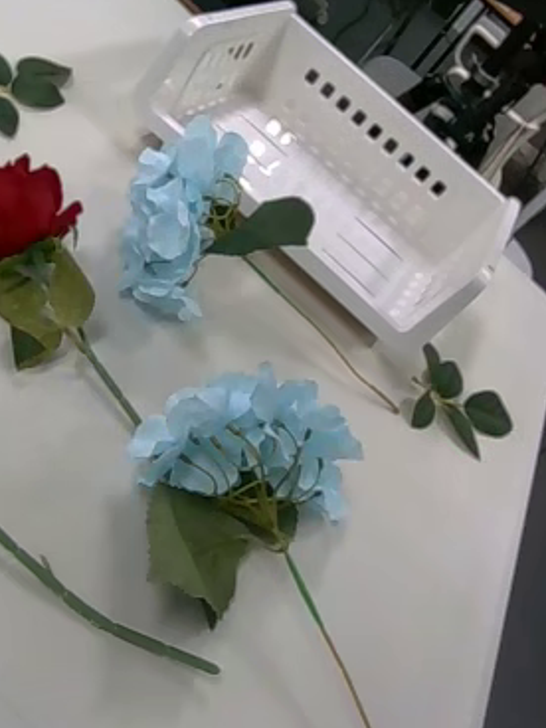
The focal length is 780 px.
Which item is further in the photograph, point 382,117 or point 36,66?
point 382,117

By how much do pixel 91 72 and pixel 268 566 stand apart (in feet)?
1.729

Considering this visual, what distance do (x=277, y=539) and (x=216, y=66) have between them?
517mm

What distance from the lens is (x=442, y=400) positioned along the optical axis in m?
0.757

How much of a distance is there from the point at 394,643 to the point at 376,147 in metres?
0.566

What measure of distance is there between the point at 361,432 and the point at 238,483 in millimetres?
199

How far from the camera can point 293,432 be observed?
1.630ft

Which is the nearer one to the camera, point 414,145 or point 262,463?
point 262,463

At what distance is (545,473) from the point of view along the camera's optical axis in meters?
2.363

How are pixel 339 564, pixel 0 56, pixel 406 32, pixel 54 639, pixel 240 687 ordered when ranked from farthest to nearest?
1. pixel 406 32
2. pixel 0 56
3. pixel 339 564
4. pixel 240 687
5. pixel 54 639

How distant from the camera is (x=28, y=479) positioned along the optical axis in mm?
455

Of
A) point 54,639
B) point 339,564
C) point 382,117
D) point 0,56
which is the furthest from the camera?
point 382,117

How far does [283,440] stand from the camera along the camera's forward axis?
49.1 cm

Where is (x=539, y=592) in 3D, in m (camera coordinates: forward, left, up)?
(2.026, -0.658, -0.561)

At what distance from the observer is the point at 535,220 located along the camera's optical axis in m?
3.632

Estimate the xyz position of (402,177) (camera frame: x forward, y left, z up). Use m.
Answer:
(0.903, -0.152, 0.221)

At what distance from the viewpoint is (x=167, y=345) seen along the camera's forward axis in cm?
58.8

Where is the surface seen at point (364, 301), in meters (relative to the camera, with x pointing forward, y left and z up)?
(0.714, -0.084, 0.058)

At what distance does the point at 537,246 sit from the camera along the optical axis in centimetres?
342.2

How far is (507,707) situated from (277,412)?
1.522 m

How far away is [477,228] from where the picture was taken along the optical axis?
882 millimetres

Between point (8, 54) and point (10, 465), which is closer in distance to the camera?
point (10, 465)
